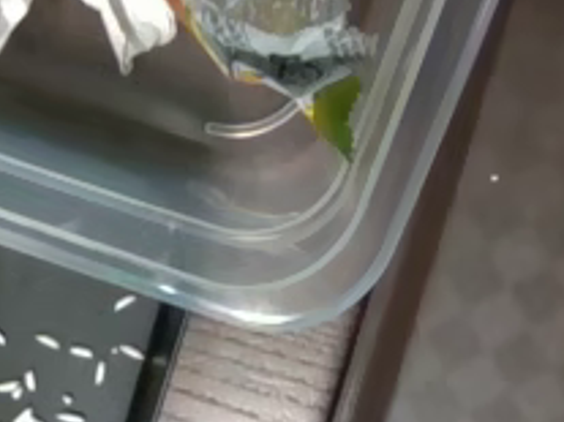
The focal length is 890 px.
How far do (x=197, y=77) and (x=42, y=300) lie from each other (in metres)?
0.072

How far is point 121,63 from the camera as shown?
22.2 centimetres

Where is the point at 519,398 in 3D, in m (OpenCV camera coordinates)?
(0.062, 0.049, 0.233)

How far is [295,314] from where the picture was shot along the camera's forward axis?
136 millimetres

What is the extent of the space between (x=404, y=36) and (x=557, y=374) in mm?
117

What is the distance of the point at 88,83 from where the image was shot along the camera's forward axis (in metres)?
0.224

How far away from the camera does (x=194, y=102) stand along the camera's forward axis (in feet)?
0.735

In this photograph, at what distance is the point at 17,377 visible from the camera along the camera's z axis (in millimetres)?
238

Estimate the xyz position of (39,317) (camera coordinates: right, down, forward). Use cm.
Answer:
(-6.4, 2.8, 23.5)

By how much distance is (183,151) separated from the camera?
8.89 inches

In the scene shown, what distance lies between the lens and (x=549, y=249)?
22.7 cm

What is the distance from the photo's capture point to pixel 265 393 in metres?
0.236

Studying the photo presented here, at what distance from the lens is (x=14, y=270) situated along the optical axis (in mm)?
233

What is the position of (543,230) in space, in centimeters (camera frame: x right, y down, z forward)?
(6.6, 0.5, 22.6)

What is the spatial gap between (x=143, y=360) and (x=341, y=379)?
0.173 ft
